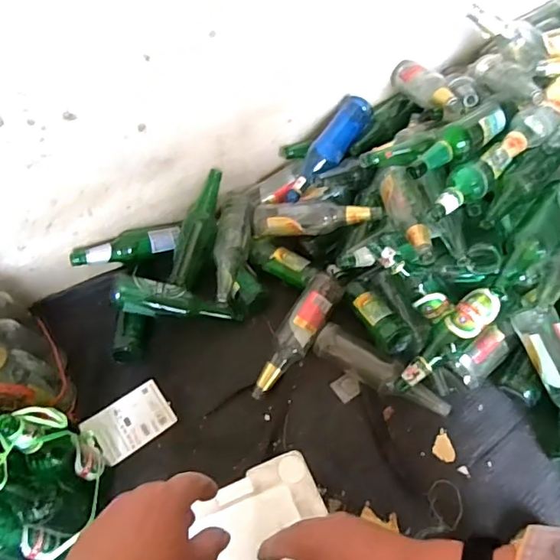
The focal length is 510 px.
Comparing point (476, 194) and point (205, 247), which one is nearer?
point (476, 194)

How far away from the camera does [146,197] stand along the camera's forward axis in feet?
3.352

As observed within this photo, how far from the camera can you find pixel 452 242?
88.7 cm

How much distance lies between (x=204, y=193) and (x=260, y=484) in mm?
590

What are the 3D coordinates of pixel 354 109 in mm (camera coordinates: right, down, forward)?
(158, -361, 1082)

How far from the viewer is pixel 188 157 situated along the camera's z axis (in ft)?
3.292

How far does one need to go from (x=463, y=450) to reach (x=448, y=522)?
12.4 centimetres

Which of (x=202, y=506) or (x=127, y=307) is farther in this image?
(x=127, y=307)

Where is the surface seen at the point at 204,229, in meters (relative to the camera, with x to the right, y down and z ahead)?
(-0.156, -0.104, 1.055)

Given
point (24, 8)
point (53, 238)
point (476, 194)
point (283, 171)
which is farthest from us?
point (283, 171)

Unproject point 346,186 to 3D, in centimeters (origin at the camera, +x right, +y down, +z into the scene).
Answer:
(14.3, -20.1, 109.3)

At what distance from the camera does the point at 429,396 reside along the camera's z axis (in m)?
0.891

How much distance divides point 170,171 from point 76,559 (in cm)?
78.8

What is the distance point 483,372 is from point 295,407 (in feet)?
1.128

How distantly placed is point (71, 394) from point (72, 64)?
57.3 centimetres

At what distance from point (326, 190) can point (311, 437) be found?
537 mm

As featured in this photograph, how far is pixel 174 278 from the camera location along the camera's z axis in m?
1.030

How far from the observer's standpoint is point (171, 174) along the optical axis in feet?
3.293

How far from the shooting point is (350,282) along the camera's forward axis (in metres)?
1.022

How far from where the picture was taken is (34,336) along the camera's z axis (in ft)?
3.047

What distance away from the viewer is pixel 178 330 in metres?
1.012

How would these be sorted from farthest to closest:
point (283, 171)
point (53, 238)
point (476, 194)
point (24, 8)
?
point (283, 171) > point (53, 238) > point (476, 194) > point (24, 8)
